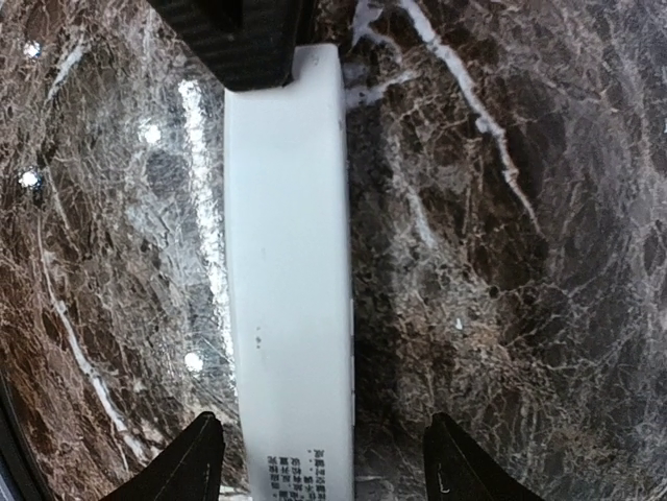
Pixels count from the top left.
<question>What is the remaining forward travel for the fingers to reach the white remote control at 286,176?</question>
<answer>0.016 m more.</answer>
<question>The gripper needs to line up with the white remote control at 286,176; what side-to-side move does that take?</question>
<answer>Just about 0.009 m to the left.</answer>
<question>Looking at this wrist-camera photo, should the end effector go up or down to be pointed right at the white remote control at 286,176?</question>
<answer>Up, in the image.</answer>
